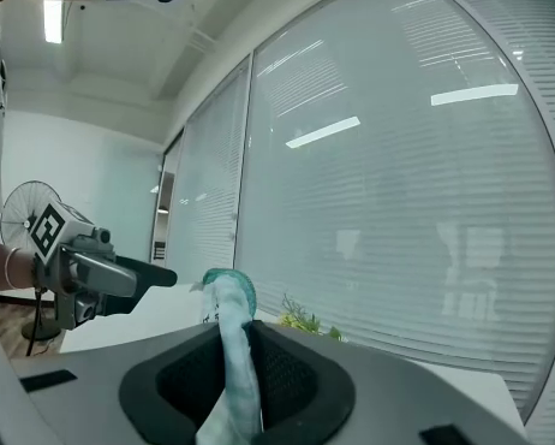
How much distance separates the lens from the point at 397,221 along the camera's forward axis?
0.436 metres

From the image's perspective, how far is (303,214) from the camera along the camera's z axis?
0.622 m

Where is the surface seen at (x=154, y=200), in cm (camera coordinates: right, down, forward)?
(-169.2, -33.1, 214.8)

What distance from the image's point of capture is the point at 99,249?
170 mm

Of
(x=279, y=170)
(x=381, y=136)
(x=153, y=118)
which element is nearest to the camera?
(x=381, y=136)

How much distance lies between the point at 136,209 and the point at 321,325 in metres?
2.515

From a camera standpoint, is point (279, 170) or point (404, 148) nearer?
point (404, 148)

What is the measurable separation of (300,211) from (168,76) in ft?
9.371

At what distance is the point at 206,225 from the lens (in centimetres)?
103.4

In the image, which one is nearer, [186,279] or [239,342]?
[239,342]

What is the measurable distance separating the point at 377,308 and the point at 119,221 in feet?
8.703

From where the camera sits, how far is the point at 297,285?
0.593m

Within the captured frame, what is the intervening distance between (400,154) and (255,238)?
0.580 m

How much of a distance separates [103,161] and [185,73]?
5.581 ft

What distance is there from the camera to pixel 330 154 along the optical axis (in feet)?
1.903

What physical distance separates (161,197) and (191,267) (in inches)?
64.88

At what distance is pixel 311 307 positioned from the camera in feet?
1.793

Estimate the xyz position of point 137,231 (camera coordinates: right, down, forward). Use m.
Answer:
(-1.839, 0.105, 1.958)

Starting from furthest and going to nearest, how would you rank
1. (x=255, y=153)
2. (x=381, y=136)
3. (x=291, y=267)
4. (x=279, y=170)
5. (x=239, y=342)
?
(x=255, y=153), (x=279, y=170), (x=291, y=267), (x=381, y=136), (x=239, y=342)

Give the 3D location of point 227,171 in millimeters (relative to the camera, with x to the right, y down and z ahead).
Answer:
(-270, -287, 961)

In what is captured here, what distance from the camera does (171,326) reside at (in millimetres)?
385

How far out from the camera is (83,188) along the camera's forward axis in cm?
144.5

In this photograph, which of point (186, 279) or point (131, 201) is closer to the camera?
point (186, 279)
